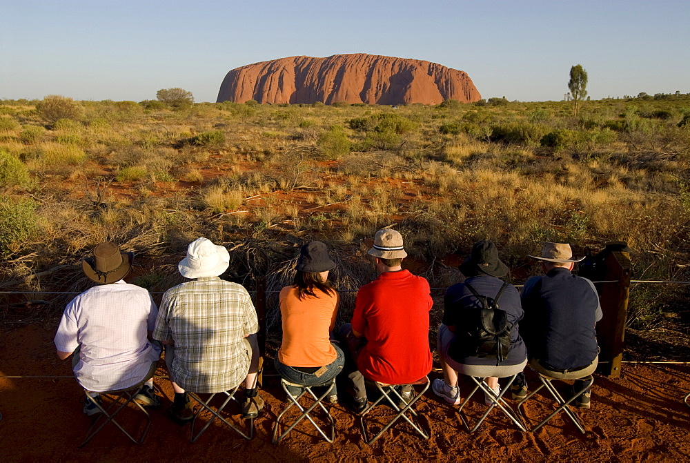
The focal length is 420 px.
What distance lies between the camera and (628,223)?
5883 millimetres

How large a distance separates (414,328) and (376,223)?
4253mm

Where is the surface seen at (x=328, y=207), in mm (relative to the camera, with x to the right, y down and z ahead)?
(-336, -480, 8266)

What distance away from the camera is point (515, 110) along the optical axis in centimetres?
3394

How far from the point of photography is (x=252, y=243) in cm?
557

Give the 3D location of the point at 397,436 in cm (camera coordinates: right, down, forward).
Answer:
(37, 146, 296)

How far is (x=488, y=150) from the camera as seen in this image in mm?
13633

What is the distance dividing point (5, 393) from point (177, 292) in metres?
2.15

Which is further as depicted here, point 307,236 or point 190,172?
point 190,172

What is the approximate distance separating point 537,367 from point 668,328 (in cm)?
228

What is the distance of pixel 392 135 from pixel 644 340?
40.9ft

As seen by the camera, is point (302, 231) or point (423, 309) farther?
point (302, 231)

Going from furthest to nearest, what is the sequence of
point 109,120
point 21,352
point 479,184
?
point 109,120 → point 479,184 → point 21,352

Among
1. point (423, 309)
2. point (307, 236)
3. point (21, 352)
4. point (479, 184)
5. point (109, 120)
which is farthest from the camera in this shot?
point (109, 120)

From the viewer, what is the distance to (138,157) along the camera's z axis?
12.2 m

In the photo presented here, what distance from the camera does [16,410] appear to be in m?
3.26

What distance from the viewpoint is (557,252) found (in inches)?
116

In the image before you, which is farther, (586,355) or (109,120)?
(109,120)

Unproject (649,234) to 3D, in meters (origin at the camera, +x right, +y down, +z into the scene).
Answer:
(3.98, 0.04, 5.43)

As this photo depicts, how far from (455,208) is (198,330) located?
6.11 metres

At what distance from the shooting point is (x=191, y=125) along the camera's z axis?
2202cm

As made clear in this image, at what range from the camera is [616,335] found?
3.49 metres

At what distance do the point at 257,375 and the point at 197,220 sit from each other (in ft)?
14.1
